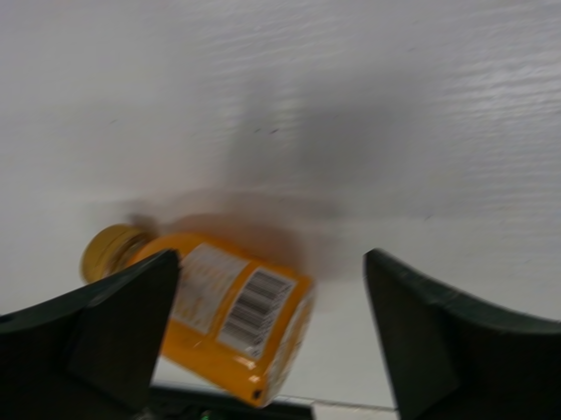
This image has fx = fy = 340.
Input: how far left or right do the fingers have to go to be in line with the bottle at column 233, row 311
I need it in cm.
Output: Left: 1.4 cm.
